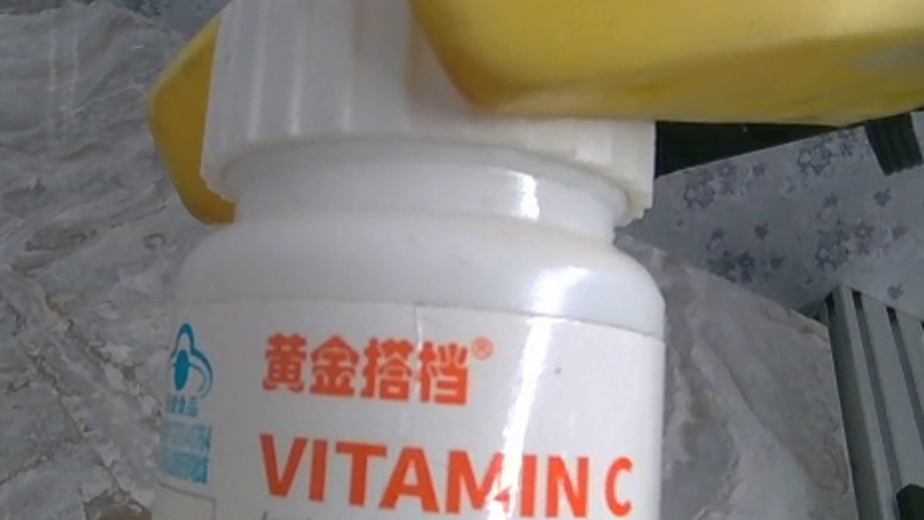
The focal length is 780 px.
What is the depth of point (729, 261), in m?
0.665
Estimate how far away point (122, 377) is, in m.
0.379
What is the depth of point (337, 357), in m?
0.053
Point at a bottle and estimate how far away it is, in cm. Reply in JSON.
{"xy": [407, 413], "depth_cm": 5.2}
